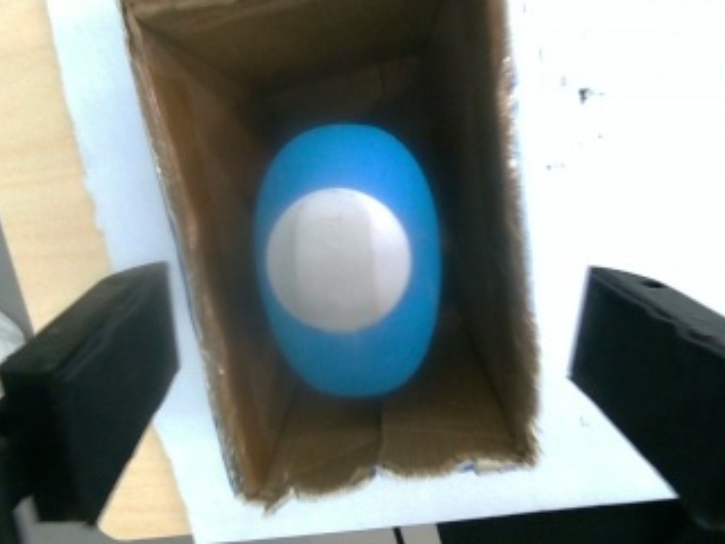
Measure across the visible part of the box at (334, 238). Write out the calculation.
Physical size ≈ 9.6 cm
Edge pixels: (182, 254), (520, 219)
Size in the image = sqrt((520 - 182)^2 + (254 - 219)^2) = 340 px
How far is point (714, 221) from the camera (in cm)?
27.8
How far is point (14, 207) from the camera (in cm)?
34.0
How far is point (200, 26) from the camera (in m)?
0.14
